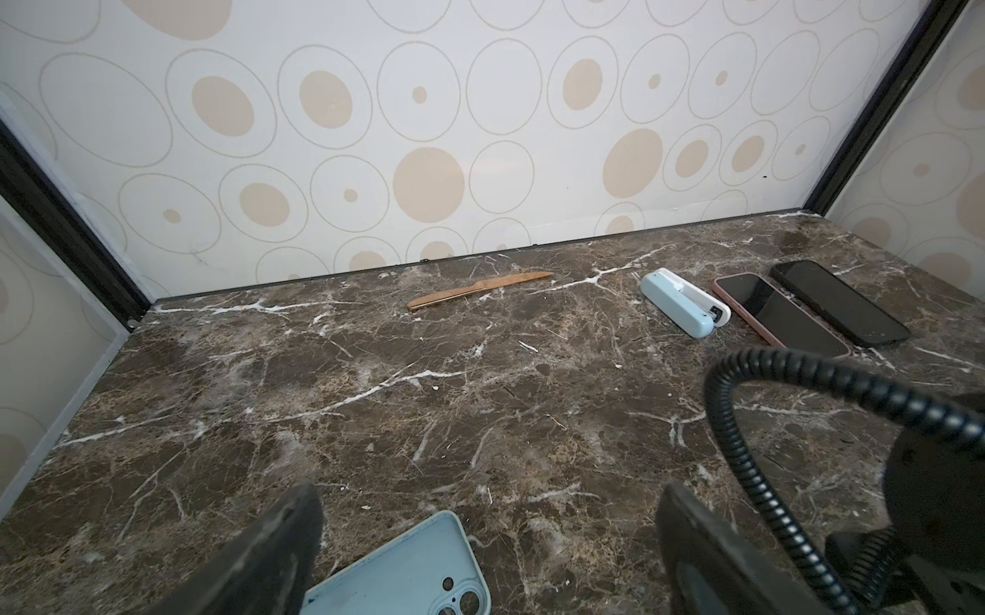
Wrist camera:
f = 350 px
Prompt: If I push the pale blue gadget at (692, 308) from its left side, will it move toward the centre or away from the centre of the photo?
Response: Away from the centre.

Prompt: If you cut the photo vertically between the pale blue gadget and the black handset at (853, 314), would the black handset be on the right-hand piece?
Response: Yes.

Prompt: Turning the camera which way, right or left, would succeed in moving the black handset toward the centre of the frame?
Response: Right.

